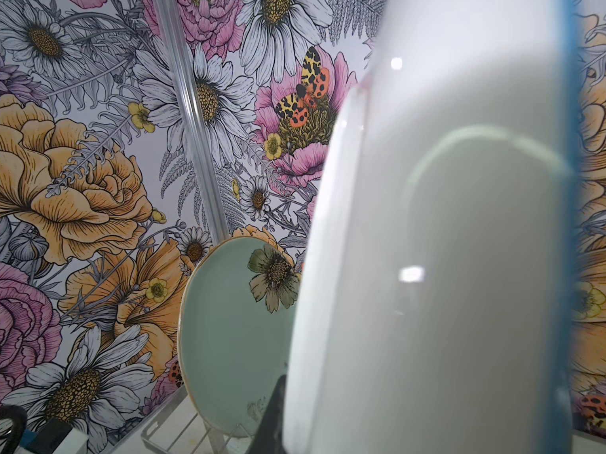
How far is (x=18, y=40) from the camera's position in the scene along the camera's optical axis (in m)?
0.516

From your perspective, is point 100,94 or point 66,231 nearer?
point 66,231

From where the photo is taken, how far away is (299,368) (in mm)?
83

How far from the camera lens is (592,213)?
0.401m

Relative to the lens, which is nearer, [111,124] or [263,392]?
[263,392]

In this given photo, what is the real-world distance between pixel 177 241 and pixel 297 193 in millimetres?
371

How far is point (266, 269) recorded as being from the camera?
357 millimetres

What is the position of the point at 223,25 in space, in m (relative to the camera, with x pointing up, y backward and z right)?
(0.460, -0.677, -0.194)

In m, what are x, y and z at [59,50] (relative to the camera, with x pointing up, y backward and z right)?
(0.332, -0.563, -0.485)

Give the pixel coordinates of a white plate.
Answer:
(451, 274)

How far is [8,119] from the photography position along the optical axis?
505mm

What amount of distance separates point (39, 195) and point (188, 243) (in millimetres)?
331

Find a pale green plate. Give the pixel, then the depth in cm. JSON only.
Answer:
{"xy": [234, 347], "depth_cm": 28.5}

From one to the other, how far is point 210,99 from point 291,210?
372 mm

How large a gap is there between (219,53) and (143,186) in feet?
1.227

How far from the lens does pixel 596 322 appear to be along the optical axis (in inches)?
16.91

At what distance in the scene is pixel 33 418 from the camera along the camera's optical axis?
527 mm

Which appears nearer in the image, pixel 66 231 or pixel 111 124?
pixel 66 231

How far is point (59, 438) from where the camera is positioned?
0.293 meters
